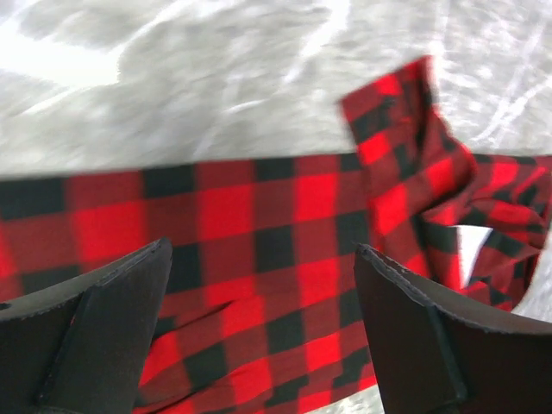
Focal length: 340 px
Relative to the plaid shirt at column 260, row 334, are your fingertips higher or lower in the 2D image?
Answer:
higher
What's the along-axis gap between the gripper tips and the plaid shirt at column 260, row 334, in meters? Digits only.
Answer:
0.023
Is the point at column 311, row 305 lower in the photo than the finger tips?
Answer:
yes
